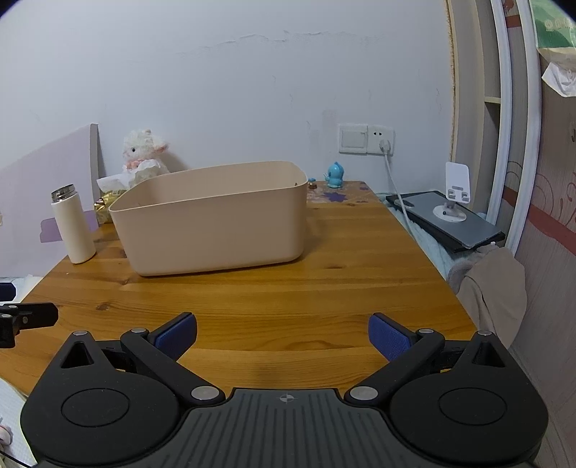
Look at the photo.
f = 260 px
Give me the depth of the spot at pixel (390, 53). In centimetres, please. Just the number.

58.5

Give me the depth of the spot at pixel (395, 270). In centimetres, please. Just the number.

36.6

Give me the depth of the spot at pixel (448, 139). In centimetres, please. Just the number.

70.8

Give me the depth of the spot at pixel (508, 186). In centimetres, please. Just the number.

53.8

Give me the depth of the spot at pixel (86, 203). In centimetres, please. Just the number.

70.8

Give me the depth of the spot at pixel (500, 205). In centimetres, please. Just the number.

58.2

